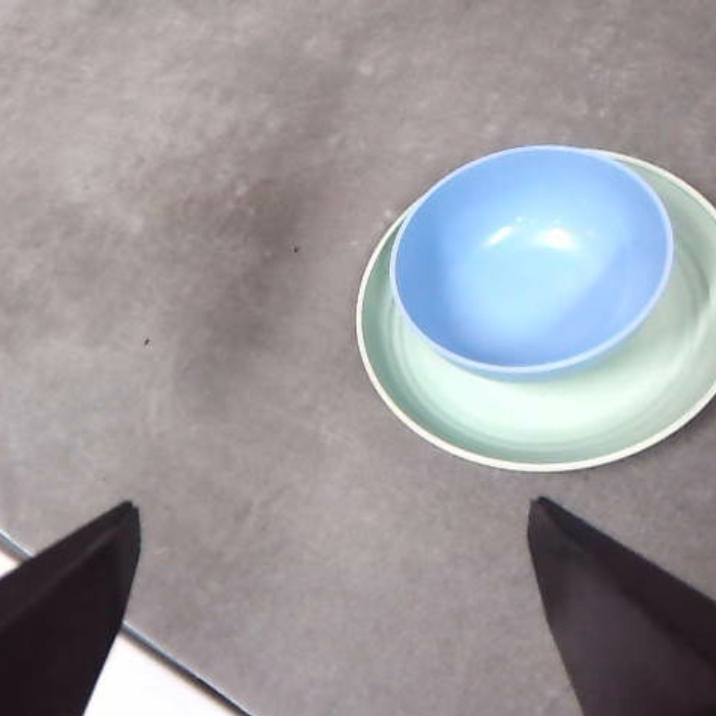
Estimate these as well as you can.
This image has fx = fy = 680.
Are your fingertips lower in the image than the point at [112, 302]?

Yes

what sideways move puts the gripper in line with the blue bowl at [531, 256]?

Right by 4.6 in

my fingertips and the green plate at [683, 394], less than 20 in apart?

Yes

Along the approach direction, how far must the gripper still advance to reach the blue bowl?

11.6 in

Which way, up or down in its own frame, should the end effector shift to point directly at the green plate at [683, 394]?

Down

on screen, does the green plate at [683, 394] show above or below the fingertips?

Above

